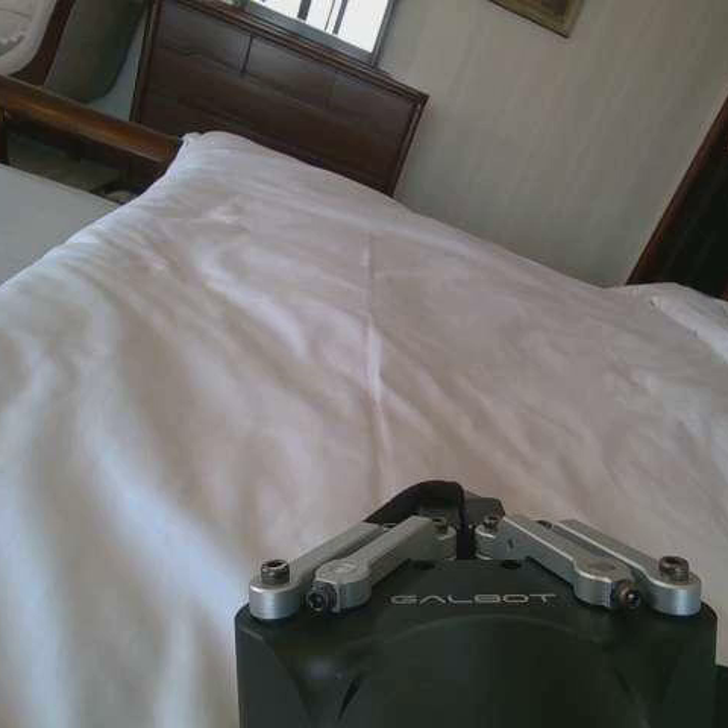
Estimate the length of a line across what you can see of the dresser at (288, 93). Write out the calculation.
Real size ≈ 113.3 cm
Endpoints: (143, 53), (415, 128)
Size in pixels = √((415 − 143)² + (128 − 53)²) = 282 px
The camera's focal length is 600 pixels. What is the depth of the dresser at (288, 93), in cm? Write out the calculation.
Distance from the camera = focal length × real size / size in pixels = 600 × 113.3 / 282 = 241.1 cm
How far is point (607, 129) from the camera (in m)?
3.222
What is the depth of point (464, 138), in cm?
314.6
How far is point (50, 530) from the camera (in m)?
0.255
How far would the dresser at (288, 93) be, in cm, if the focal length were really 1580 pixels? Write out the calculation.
Distance from the camera = focal length × real size / size in pixels = 1580 × 113.3 / 282 = 634.8 cm
